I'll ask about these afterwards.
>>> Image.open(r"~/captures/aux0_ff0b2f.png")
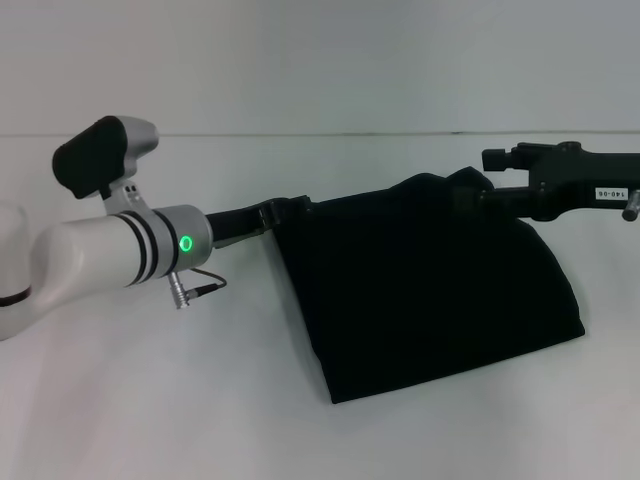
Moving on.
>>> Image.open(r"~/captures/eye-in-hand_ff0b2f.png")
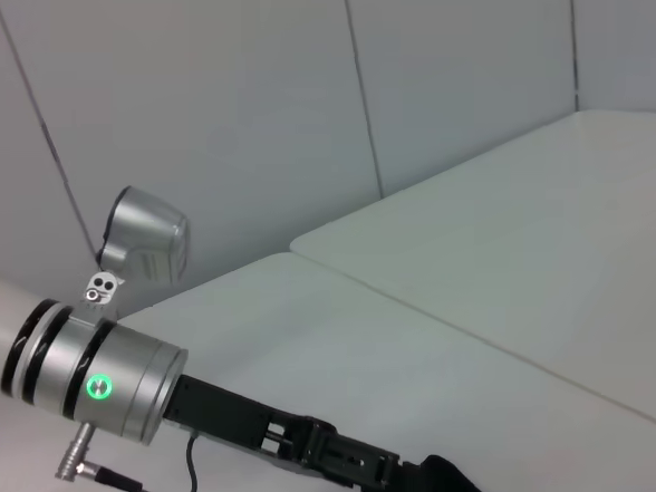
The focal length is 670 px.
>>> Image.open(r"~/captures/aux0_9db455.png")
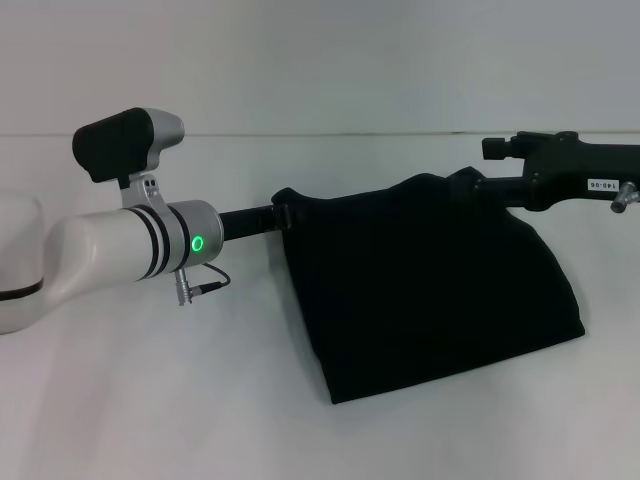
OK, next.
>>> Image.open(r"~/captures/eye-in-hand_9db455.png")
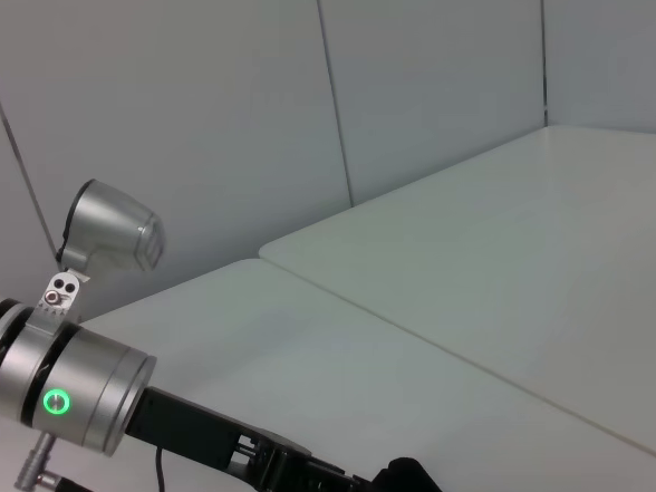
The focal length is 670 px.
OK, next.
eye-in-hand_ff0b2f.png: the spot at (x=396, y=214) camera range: 89.5 centimetres
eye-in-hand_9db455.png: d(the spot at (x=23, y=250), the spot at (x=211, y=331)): 26.4 centimetres
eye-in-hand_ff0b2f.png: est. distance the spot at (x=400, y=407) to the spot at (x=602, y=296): 22.1 centimetres
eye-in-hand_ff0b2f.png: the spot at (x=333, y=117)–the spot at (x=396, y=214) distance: 15.8 centimetres
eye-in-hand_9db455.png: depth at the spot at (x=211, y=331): 69.3 centimetres
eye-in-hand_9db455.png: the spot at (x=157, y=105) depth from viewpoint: 81.3 centimetres
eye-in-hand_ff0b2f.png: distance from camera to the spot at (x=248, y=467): 49.5 centimetres
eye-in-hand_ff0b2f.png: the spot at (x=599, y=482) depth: 41.0 centimetres
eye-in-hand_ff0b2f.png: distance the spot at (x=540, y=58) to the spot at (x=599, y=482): 79.0 centimetres
